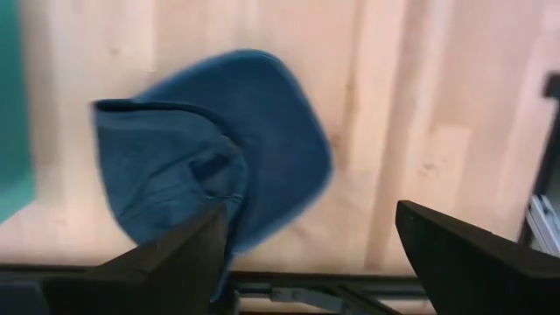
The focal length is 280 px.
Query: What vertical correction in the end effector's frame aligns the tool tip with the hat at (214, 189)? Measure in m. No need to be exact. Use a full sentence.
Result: The up/down offset of the hat at (214, 189) from the tool axis, in the tool frame, is 0.07 m down.
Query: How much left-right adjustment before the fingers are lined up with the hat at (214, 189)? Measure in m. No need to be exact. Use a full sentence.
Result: For the fingers to line up with the hat at (214, 189), the hand should shift 0.08 m left.
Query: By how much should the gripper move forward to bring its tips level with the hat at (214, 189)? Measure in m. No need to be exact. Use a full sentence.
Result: Moving straight along its axis, the tool tip reaches the level of the hat at (214, 189) after 0.16 m.
